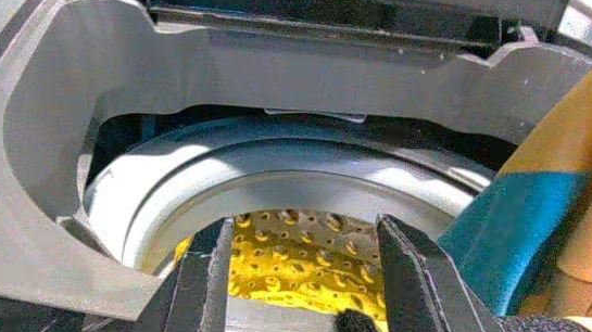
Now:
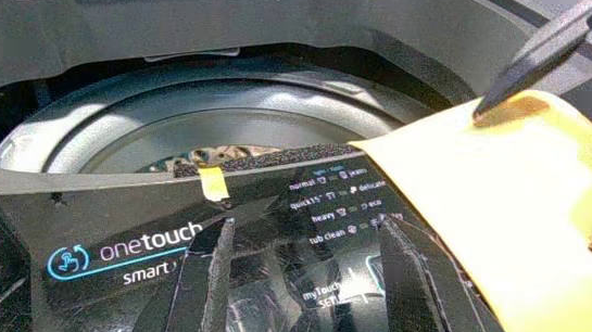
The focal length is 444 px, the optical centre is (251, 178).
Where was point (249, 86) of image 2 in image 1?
[363, 155]
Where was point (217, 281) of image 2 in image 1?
out of view
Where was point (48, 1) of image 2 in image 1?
[183, 37]
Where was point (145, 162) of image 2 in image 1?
[234, 213]
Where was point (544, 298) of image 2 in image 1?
out of view
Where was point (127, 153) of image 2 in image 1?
[220, 201]
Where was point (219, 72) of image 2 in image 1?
[335, 134]
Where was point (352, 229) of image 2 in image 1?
out of view
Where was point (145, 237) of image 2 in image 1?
out of view
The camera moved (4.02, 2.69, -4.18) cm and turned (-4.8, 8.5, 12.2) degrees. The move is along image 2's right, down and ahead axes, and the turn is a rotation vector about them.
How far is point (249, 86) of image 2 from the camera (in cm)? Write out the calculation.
Same point in image 1: (363, 155)
Lens distortion: small
With the camera's turn undone = (363, 155) rotated by (4.8, -8.5, -12.2) degrees = (285, 103)
Shift in x = 285 - 249 = 36 px
Pixels from centre = 285 - 251 = 34 px
Depth = (focal length × move right - pixels from centre × move ahead) / shift = (444 × 4.02 - 34 × (-4.18)) / 36 = (1784.88 - (-142.12)) / 36 = 1927 / 36 = 53.5 cm
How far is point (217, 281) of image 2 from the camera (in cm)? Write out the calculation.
Same point in image 1: out of view, so can't triangulate
Depth ≈ 8.6 cm
